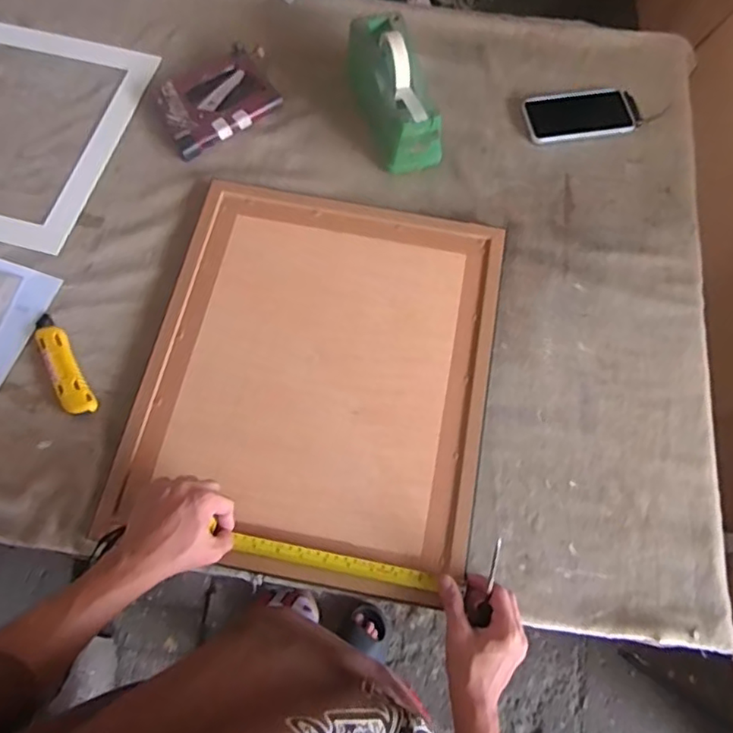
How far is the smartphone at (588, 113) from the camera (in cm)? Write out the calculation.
Edges: (525, 122), (636, 107)
Actual size parallel to the image plane ≈ 16.9 cm
Size in the image = √((636 − 525)² + (122 − 107)²) = 112 px
Focal length ≈ 580 px
Distance from the camera = focal length × actual size ÷ size in the image = 580 × 16.9 ÷ 112 = 87.5 cm
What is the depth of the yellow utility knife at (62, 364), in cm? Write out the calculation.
Edges: (40, 317), (84, 414)
Actual size parallel to the image plane ≈ 13.0 cm
Size in the image = √((84 − 40)² + (414 − 317)²) = 107 px
Distance from the camera = focal length × actual size ÷ size in the image = 580 × 13.0 ÷ 107 = 70.5 cm
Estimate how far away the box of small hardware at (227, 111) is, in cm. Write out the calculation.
Edges: (165, 127), (263, 73)
Actual size parallel to the image plane ≈ 16.4 cm
Size in the image = √((263 − 165)² + (127 − 73)²) = 112 px
Distance from the camera = focal length × actual size ÷ size in the image = 580 × 16.4 ÷ 112 = 84.9 cm
